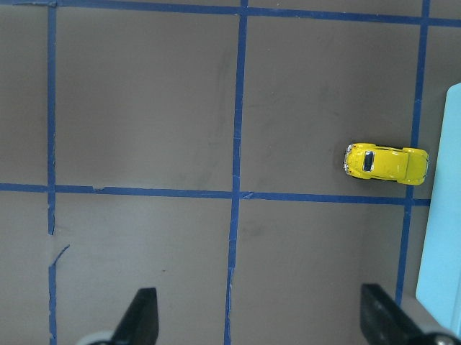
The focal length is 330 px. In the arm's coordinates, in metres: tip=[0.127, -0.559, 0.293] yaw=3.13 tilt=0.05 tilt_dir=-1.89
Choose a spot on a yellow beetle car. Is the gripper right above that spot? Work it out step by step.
Yellow beetle car: at (367, 161)
Spot straight below the gripper: (238, 205)
Offset right in the image ≈ 0.162 m
Offset up in the image ≈ 0.059 m
Image right, in the arm's axes = (cos(yaw), sin(yaw)) = (cos(3.13), sin(3.13)) = (-1.000, 0.012)
Image up, in the arm's axes = (-sin(yaw), cos(yaw)) = (-0.012, -1.000)
Move = offset right * image right + offset up * image up = 0.162 * (-1.000, 0.012) + 0.059 * (-0.012, -1.000) = (-0.163, -0.057) m
Goal = tip + move = (0.127, -0.559) + (-0.163, -0.057) = (-0.036, -0.616) m
Distance to move = sqrt((-0.163)^2 + (-0.057)^2) = 0.173 m
Lined up (within 0.02 m)? 0.173 >= 0.02, so no
